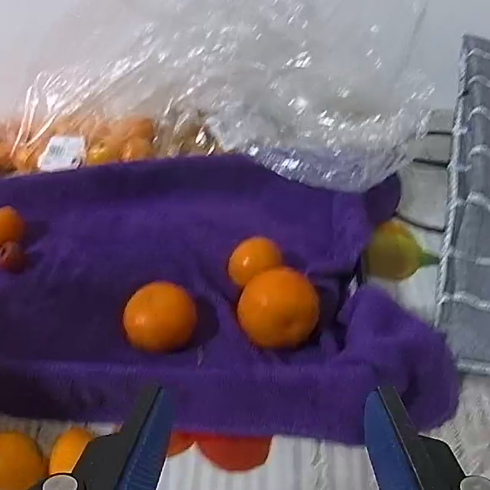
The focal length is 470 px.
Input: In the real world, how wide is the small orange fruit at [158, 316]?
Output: 41 mm
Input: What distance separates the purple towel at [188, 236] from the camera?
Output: 337 mm
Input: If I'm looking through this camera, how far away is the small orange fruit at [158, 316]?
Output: 249 mm
